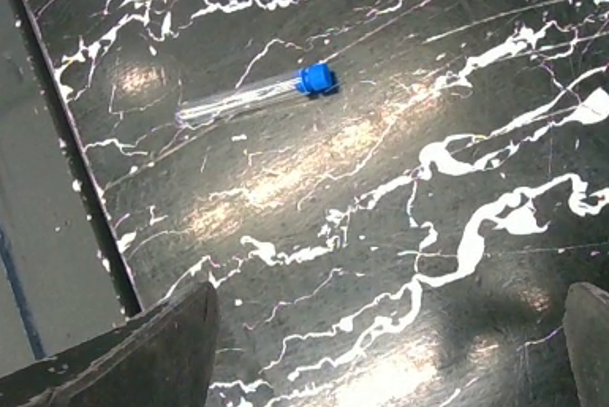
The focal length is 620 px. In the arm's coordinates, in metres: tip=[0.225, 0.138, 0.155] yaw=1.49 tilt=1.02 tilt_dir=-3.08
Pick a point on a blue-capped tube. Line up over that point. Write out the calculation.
Blue-capped tube: pixel (315, 81)
Where the gripper would land: (464, 296)
Error right in the picture ~ -0.071 m
Error up in the picture ~ 0.108 m
Picture right, in the arm's axes = (cos(yaw), sin(yaw)) = (cos(1.49), sin(1.49)) = (0.081, 0.997)
Picture up, in the arm's axes = (-sin(yaw), cos(yaw)) = (-0.997, 0.081)
Move = error right * picture right + error up * picture up = -0.071 * (0.081, 0.997) + 0.108 * (-0.997, 0.081) = (-0.113, -0.062) m
Goal = tip + move = (0.225, 0.138) + (-0.113, -0.062) = (0.112, 0.076) m
Distance to move = sqrt((-0.113)**2 + (-0.062)**2) = 0.129 m
Lined up to begin with (within 0.02 m)? 0.129 >= 0.02, so no
